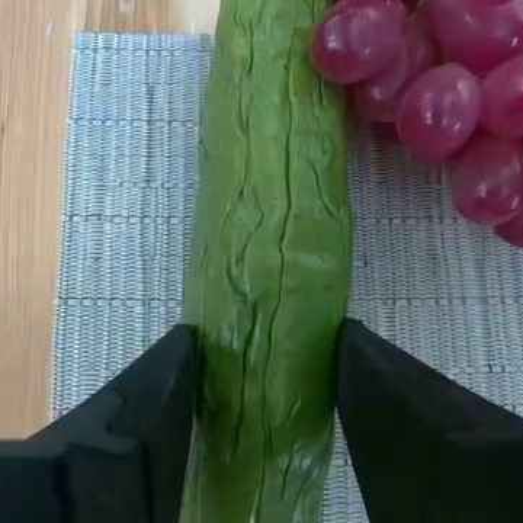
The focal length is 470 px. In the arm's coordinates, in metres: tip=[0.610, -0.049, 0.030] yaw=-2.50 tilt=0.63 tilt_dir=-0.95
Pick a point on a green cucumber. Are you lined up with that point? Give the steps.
Green cucumber: pixel (269, 218)
Spot straight below the gripper: (256, 343)
Gap right in the image ~ 0.002 m
Gap up in the image ~ 0.024 m
Image right, in the arm's axes = (cos(yaw), sin(yaw)) = (cos(-2.50), sin(-2.50)) = (-0.801, -0.598)
Image up, in the arm's axes = (-sin(yaw), cos(yaw)) = (0.598, -0.801)
Move = gap right * image right + gap up * image up = 0.002 * (-0.801, -0.598) + 0.024 * (0.598, -0.801) = (0.013, -0.020) m
New position = tip + move = (0.610, -0.049) + (0.013, -0.020) = (0.623, -0.069) m
Distance to move = sqrt(0.013**2 + (-0.020)**2) = 0.024 m
Lined up (within 0.02 m)? 0.024 >= 0.02, so no
